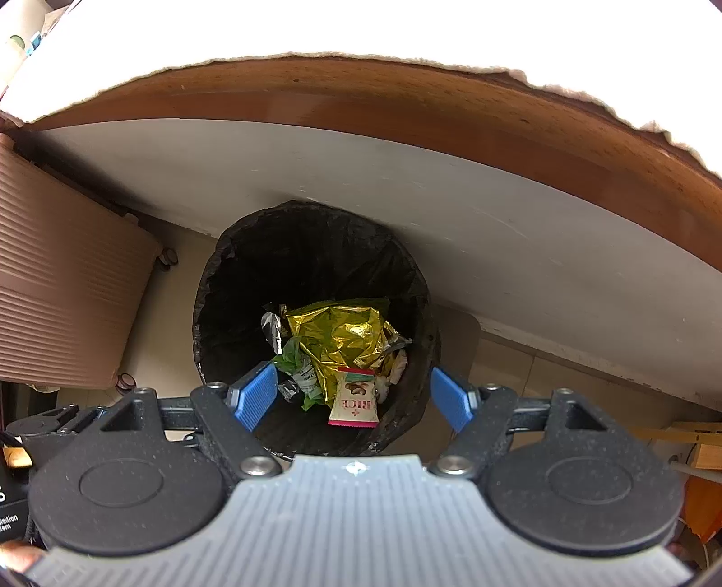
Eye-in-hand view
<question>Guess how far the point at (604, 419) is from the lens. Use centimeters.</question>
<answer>6.4 cm</answer>
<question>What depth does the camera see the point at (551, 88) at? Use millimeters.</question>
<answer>79 mm</answer>
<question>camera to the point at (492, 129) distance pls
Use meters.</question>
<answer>0.111 m</answer>
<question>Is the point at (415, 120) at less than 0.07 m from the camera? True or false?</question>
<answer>false</answer>
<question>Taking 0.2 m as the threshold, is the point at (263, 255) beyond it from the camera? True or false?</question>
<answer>true</answer>
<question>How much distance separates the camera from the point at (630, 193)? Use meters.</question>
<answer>0.102 m</answer>
